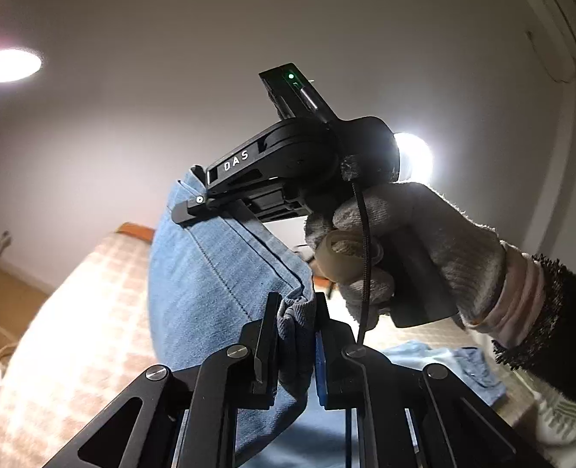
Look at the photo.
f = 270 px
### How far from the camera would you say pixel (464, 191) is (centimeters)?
73.3 cm.

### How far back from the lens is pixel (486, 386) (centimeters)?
43.4 cm.

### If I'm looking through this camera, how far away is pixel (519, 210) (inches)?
33.4 in.

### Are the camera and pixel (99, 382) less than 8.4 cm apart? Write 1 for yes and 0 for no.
0

